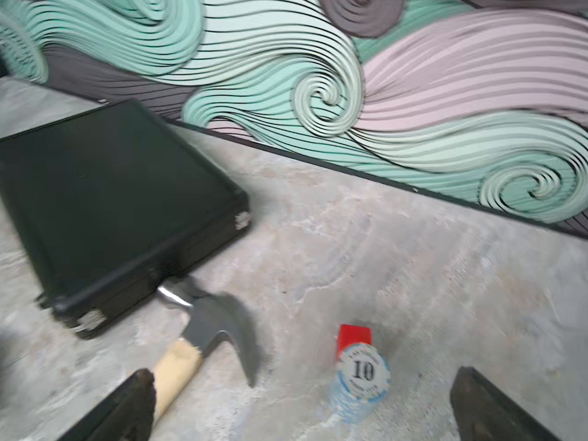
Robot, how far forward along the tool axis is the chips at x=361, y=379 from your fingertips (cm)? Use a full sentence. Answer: The approach-axis offset between the TCP and the chips at x=361, y=379 is 9.5 centimeters.
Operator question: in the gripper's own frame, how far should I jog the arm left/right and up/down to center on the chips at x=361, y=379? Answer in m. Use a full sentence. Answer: To center the chips at x=361, y=379 on the tool axis, the gripper moves 0.048 meters right and 0.124 meters down.
